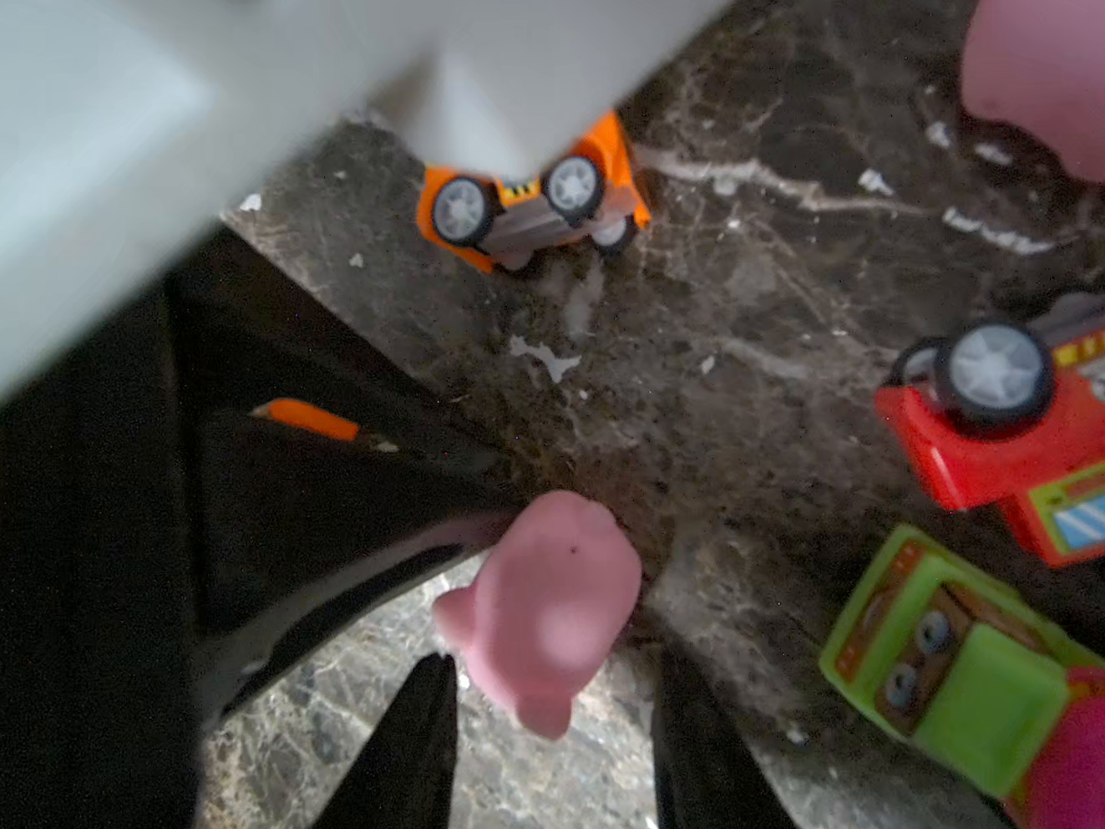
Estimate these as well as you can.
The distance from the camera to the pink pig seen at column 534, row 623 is 4 inches.
